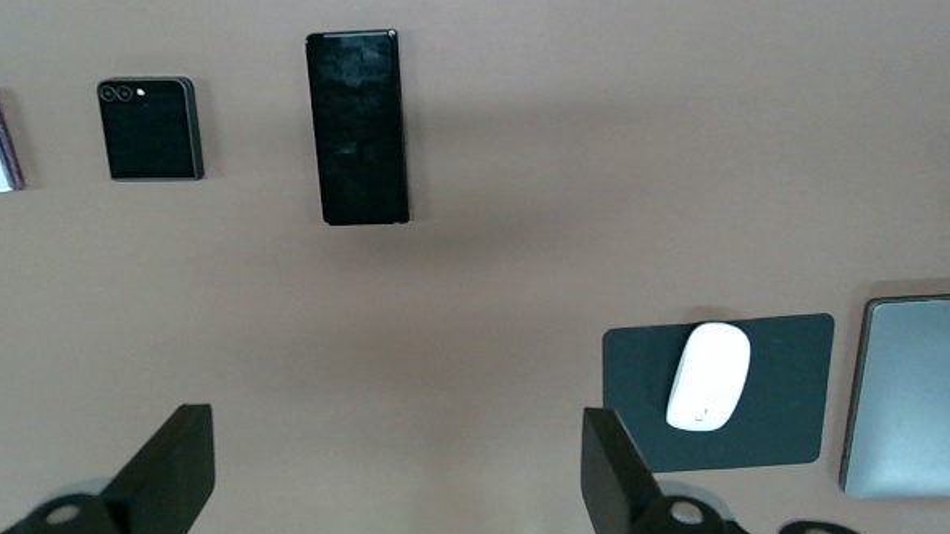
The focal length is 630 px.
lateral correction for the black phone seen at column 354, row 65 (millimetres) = left: 56
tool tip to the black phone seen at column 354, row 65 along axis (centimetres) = 33.2
